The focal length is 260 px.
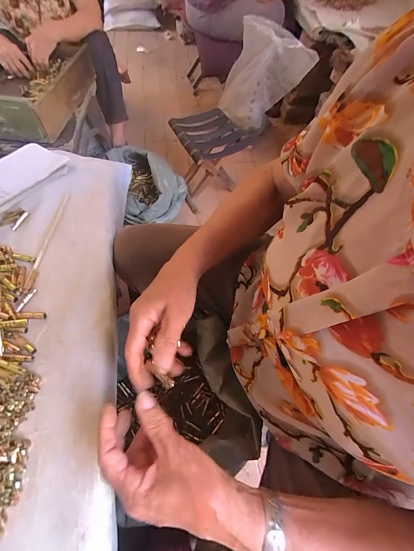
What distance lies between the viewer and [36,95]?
87.5 centimetres

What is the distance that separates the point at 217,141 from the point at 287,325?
3.408 feet

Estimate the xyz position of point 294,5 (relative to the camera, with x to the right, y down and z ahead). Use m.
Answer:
(0.509, -1.575, 1.531)

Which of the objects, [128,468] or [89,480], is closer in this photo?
[128,468]

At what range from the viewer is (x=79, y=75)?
36.63 inches

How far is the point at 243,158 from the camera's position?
1.445 metres

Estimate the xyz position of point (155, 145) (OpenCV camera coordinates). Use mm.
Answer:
(-278, -707, 1424)

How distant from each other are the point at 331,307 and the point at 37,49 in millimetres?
1256

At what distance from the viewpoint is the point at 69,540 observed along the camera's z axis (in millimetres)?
258

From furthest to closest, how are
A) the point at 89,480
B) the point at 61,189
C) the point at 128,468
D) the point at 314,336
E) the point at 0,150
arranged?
the point at 0,150 → the point at 61,189 → the point at 89,480 → the point at 128,468 → the point at 314,336

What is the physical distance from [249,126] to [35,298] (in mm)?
1375

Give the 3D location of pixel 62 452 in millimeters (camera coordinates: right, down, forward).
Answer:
(-163, 200, 296)

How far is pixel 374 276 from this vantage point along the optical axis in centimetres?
18.3

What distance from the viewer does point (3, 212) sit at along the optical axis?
0.454 m

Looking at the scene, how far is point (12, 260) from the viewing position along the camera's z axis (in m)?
0.419

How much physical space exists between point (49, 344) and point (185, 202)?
3.230 ft

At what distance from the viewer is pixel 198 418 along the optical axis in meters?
0.587

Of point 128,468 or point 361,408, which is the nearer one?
point 361,408

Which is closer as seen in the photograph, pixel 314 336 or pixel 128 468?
pixel 314 336

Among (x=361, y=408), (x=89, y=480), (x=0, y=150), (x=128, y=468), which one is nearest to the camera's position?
(x=361, y=408)

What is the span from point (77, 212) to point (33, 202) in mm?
81

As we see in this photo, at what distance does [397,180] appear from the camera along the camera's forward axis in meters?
0.181

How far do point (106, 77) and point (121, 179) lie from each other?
86.4 cm
